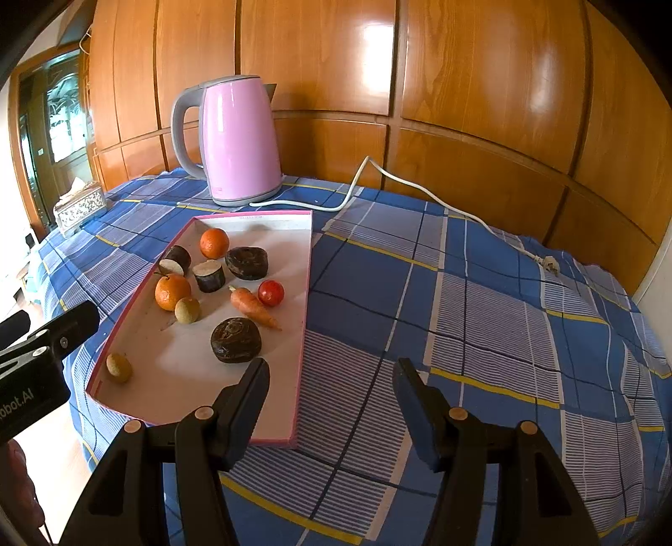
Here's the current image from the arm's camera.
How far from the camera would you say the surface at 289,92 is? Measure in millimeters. About 426 millimeters
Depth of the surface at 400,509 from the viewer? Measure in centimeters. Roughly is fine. About 12 centimeters
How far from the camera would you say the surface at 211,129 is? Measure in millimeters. About 333 millimeters
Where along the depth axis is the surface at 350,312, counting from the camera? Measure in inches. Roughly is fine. About 10 inches
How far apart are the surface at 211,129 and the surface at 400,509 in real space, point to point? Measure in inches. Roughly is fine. About 21 inches
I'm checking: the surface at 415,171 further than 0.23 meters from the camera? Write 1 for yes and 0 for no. 1
